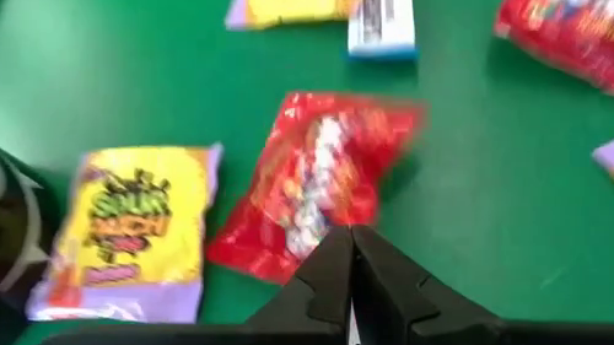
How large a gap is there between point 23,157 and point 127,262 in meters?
0.105

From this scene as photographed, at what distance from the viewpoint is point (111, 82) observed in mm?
221

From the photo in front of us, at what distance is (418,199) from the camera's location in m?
0.155

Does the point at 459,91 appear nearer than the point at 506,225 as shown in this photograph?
No

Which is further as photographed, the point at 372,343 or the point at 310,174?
the point at 310,174

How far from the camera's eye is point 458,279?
0.461 feet

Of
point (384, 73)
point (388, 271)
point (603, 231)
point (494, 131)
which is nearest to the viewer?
point (388, 271)

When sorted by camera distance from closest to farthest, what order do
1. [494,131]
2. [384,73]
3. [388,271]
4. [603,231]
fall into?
1. [388,271]
2. [603,231]
3. [494,131]
4. [384,73]

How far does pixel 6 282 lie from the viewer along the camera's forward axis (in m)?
0.159

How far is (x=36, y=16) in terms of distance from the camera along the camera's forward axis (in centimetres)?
26.1

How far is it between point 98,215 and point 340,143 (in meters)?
0.112

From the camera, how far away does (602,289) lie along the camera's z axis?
0.128 m

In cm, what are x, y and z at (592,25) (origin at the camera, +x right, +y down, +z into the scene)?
(11.0, -5.7, 15.0)

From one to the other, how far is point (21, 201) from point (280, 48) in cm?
13.4

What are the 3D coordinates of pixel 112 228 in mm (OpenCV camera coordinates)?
(-84, 24, 172)

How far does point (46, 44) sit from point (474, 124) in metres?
0.252

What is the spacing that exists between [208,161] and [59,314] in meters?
0.087

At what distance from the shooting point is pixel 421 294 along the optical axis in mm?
66

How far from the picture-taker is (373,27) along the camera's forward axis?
18.1cm

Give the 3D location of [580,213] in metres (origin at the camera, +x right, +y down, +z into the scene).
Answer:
(0.098, 0.015, 0.139)

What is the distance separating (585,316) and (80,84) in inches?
10.24

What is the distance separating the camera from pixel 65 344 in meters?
0.035

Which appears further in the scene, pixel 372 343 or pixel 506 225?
pixel 506 225
